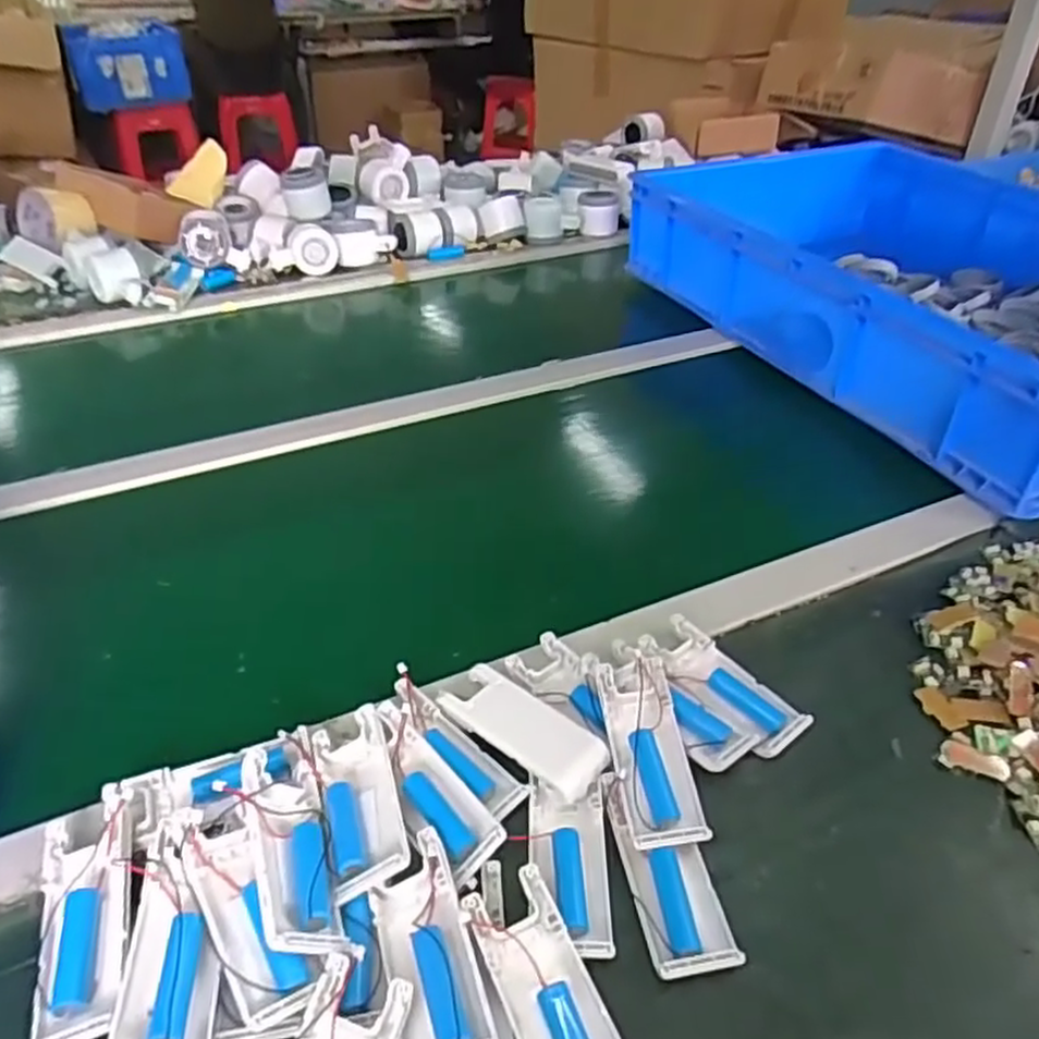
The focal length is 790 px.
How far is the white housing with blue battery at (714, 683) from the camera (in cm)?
48.0
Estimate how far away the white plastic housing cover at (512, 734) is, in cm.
45.0
